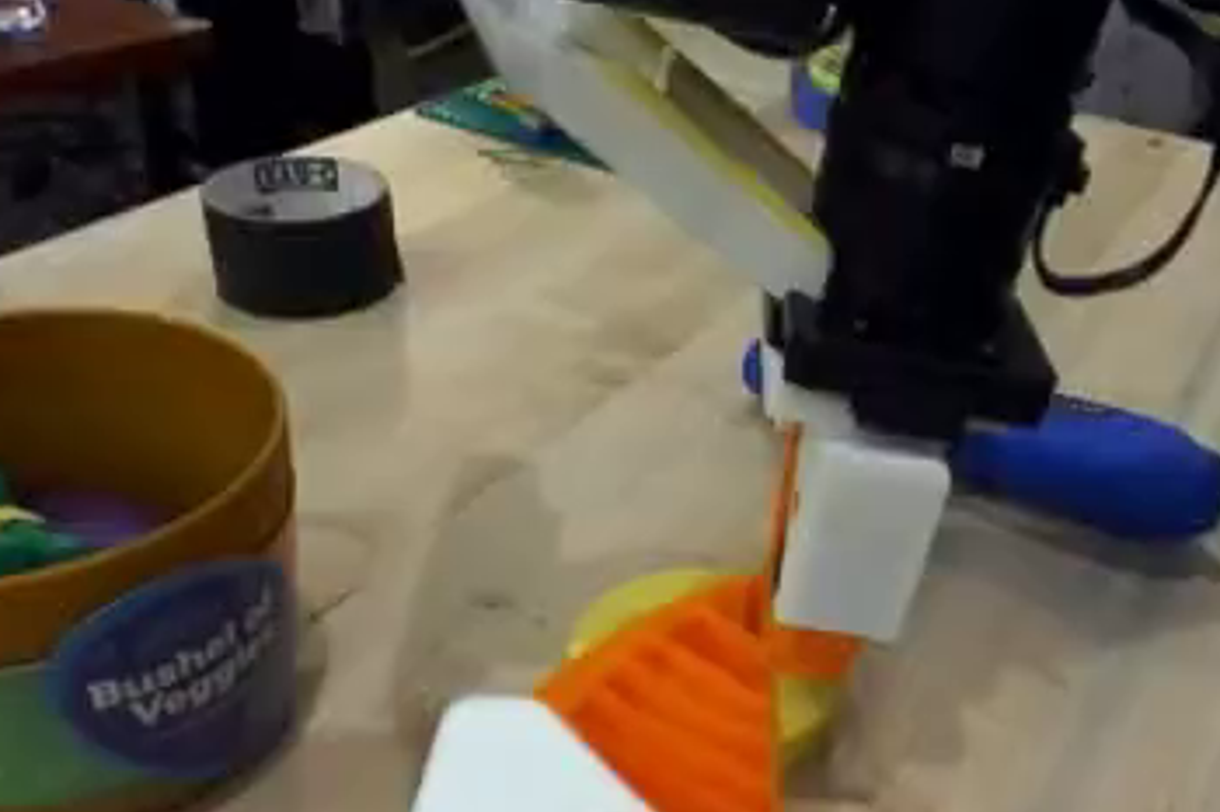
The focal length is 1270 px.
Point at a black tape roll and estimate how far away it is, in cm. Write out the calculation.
Pixel: (298, 235)
Edges: (211, 250), (394, 222)
Span in pixels = √((394 − 211)² + (250 − 222)²) = 185 px
Actual span ≈ 8.2 cm
Distance from the camera = focal length × actual span / span in pixels = 1270 × 8.2 / 185 = 56.3 cm
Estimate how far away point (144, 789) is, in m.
0.334
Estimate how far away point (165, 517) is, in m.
0.403
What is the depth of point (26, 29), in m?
1.233
